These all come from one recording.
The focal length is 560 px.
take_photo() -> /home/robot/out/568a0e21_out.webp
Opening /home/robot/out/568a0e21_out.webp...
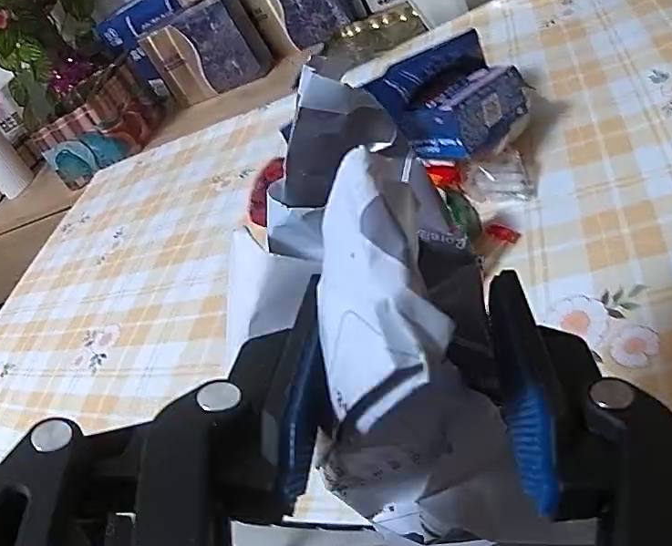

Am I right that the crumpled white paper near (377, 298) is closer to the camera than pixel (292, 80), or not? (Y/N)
Y
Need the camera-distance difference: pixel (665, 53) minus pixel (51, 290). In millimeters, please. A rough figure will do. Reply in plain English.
Something like -264 mm.
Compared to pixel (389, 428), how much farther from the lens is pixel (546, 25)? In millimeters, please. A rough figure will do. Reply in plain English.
Looks like 459 mm.
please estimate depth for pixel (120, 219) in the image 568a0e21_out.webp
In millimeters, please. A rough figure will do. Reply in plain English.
It's roughly 718 mm from the lens.
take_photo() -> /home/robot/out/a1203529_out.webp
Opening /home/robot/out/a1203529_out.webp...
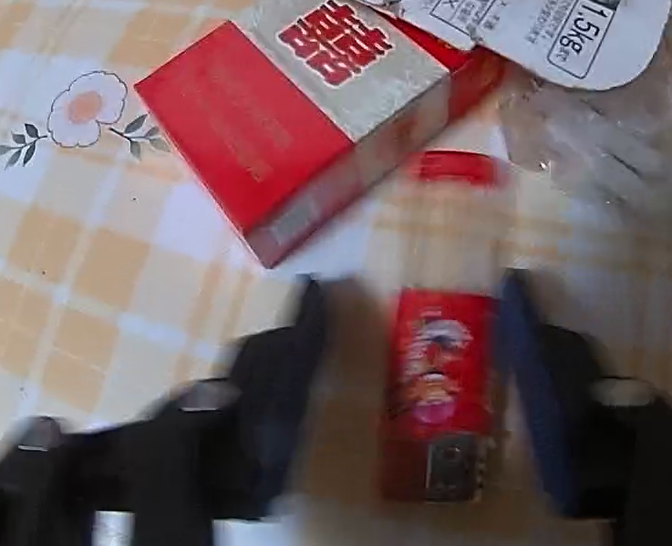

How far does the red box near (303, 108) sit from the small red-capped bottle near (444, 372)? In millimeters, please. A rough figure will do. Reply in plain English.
Best guess: 67 mm.
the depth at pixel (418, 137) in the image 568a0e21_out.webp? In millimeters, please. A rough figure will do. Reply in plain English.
I'd estimate 394 mm.
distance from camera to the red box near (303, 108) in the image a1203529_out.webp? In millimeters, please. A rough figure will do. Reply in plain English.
Estimated at 126 mm.
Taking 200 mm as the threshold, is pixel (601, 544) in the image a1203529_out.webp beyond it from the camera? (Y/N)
N
